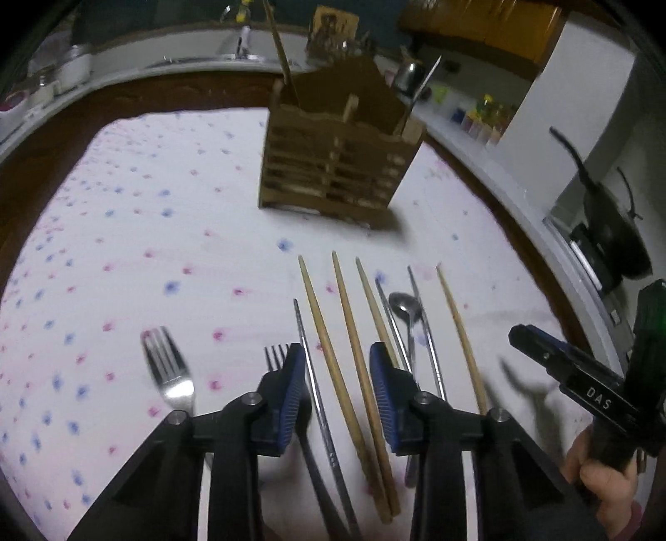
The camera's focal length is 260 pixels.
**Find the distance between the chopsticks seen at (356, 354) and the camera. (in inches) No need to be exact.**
8

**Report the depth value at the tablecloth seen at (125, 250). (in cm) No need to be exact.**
19

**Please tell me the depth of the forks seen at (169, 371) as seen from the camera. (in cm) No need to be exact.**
15

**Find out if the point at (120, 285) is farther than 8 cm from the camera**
yep

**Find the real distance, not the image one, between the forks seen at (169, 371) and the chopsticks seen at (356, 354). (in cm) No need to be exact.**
15

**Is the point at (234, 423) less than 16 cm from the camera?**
yep

